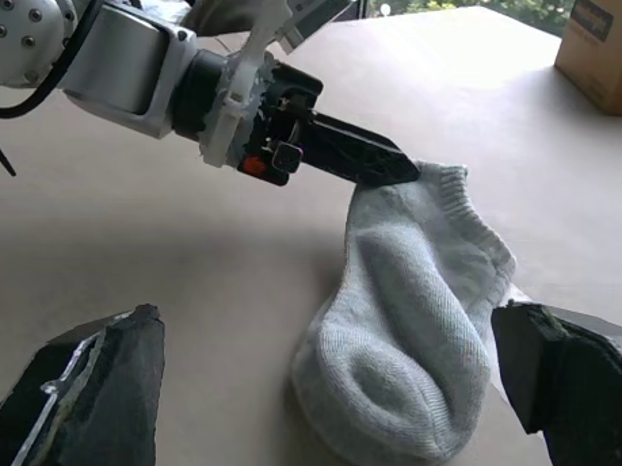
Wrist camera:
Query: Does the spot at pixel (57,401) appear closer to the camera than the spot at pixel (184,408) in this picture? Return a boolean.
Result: True
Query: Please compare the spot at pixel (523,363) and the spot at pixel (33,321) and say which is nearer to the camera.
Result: The spot at pixel (523,363).
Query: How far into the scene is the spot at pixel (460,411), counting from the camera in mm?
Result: 203 mm.
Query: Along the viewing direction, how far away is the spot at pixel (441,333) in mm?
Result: 222 mm.
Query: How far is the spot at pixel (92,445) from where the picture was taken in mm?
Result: 64 mm.
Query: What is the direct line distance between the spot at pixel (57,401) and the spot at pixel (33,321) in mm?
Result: 219 mm.
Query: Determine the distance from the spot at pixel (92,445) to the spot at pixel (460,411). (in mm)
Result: 168 mm.
